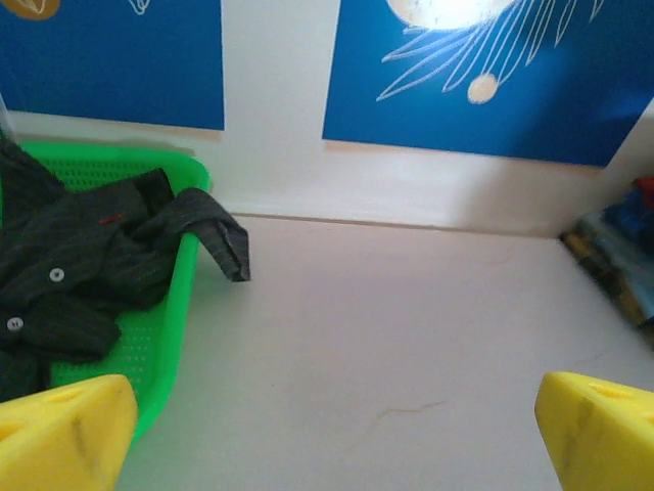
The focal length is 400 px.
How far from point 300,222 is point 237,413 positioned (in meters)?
0.282

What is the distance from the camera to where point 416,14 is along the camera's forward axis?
43.1 centimetres

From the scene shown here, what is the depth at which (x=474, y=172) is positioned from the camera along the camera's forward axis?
0.573 meters

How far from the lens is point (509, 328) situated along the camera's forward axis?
1.582 feet

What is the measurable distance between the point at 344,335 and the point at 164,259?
8.44 inches

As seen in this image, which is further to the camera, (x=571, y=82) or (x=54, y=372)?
(x=571, y=82)

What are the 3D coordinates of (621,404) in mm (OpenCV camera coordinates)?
(54, 29, 73)

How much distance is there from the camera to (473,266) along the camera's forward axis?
0.556 metres

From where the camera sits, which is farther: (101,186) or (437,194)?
(437,194)

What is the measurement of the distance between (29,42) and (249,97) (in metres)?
0.238

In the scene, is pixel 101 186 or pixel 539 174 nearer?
pixel 101 186

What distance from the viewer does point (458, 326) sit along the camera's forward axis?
0.474 m

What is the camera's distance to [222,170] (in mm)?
547

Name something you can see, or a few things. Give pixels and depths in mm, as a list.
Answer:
- shirt [82,266]: 415 mm
- basket wall [174,338]: 298 mm

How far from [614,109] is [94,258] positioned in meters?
0.658

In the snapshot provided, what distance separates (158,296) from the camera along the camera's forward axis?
433mm

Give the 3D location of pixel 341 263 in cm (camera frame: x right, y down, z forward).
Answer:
(1.9, 2.4, 52.4)

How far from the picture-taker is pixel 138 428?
0.845 ft
